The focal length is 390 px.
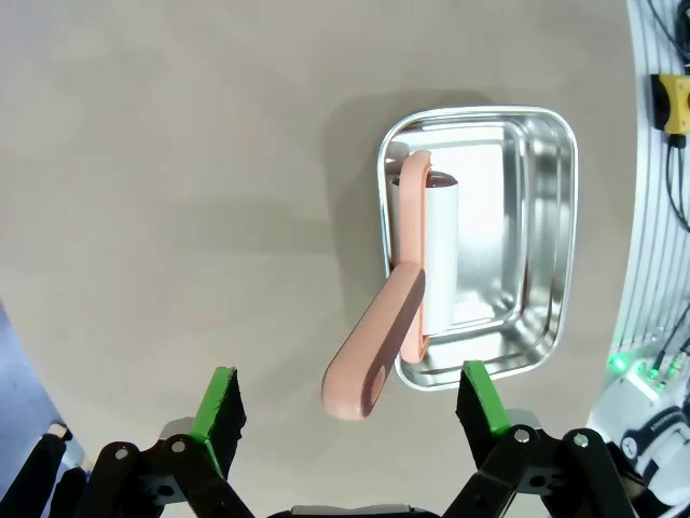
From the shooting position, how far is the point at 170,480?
0.285 feet

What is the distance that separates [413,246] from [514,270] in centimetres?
13.0

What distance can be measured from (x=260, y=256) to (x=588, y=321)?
0.303 metres

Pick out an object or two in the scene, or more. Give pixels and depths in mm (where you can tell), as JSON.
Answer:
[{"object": "roller", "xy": [429, 260]}, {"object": "table", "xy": [162, 163], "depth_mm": 244}, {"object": "pan", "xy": [546, 216], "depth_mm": 249}]

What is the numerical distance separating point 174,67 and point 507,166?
242mm

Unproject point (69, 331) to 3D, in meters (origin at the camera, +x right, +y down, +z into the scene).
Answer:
(-0.245, 0.060, 0.286)

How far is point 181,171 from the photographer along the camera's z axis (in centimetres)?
24.7

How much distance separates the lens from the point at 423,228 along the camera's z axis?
20.9 cm

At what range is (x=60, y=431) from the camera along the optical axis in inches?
54.07

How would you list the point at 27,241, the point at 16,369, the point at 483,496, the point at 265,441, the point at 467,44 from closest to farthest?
the point at 483,496
the point at 467,44
the point at 27,241
the point at 265,441
the point at 16,369

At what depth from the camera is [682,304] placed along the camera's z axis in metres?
0.517

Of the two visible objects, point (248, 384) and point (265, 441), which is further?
point (265, 441)

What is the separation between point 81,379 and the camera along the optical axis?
12.02 inches

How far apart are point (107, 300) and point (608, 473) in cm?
33.2

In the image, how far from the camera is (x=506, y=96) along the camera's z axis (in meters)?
0.243

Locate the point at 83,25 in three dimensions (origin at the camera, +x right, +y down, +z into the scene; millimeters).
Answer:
(-187, -171, 197)

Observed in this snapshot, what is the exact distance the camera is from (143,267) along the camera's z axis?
0.887 feet

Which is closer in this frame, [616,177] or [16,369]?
[616,177]
